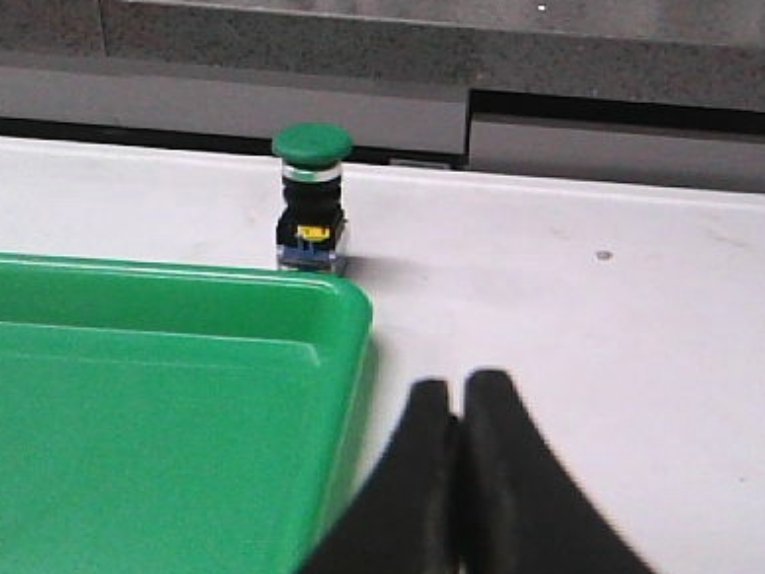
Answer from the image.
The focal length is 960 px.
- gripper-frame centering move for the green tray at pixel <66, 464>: left 5.9 in; down 6.2 in
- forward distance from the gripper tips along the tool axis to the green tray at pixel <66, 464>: 8.3 in
